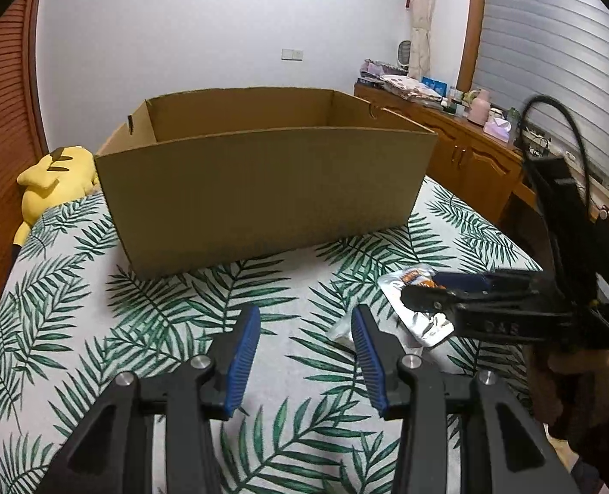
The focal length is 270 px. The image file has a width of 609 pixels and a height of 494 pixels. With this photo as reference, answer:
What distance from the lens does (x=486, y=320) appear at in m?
0.12

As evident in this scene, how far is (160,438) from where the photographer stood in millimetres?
115

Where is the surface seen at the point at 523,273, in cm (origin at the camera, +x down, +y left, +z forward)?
(2.4, -19.2, 17.3)

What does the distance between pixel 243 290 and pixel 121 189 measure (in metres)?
0.13

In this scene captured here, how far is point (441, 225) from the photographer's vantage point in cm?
32.3

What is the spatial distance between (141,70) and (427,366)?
2.03 m

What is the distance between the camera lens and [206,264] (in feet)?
0.75

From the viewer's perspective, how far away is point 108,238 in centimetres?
24.4

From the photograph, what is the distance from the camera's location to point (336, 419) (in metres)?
0.14

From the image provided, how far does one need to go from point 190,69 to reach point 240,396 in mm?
1978

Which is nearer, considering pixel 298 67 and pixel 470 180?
pixel 470 180

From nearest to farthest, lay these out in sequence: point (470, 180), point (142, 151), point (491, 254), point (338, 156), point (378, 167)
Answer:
1. point (142, 151)
2. point (338, 156)
3. point (378, 167)
4. point (491, 254)
5. point (470, 180)

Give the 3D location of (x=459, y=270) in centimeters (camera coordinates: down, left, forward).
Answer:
(2.7, -17.4, 26.0)

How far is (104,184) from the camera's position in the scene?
138mm

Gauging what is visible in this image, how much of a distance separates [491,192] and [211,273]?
4.630ft

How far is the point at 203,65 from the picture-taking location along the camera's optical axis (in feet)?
4.63

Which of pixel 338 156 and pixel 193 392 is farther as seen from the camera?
pixel 338 156

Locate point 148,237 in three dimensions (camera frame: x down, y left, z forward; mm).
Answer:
(-7, 122, 182)

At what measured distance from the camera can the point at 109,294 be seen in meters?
0.19

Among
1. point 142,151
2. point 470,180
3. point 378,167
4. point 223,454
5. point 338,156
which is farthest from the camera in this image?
point 470,180

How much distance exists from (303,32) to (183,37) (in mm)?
871

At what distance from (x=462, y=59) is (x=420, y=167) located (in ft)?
6.28
